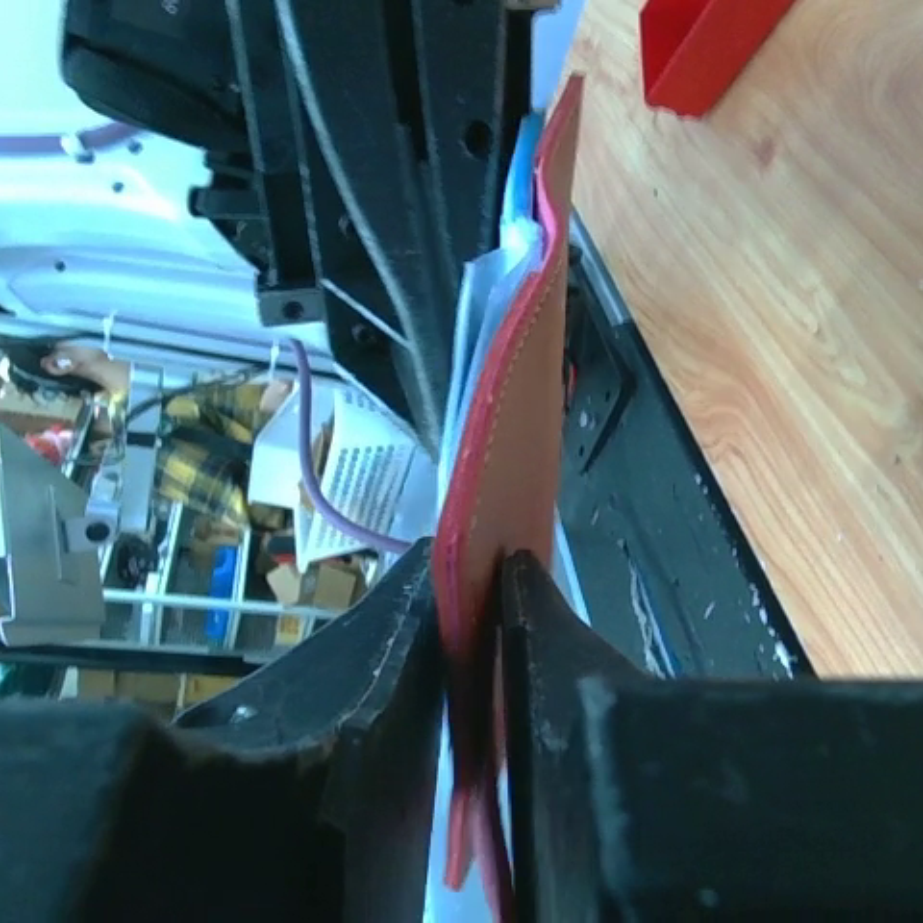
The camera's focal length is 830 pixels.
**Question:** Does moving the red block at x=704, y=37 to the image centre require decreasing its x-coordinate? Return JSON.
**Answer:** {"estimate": "yes"}

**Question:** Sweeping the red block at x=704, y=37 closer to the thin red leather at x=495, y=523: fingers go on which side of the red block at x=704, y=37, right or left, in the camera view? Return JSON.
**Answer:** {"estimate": "right"}

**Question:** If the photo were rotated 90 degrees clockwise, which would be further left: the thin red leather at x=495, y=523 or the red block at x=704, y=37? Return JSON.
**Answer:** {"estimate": "the thin red leather"}

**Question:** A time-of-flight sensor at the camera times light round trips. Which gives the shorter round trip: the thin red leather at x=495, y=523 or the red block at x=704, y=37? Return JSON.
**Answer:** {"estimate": "the thin red leather"}

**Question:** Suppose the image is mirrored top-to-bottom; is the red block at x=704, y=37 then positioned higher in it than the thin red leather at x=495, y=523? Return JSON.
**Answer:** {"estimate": "no"}

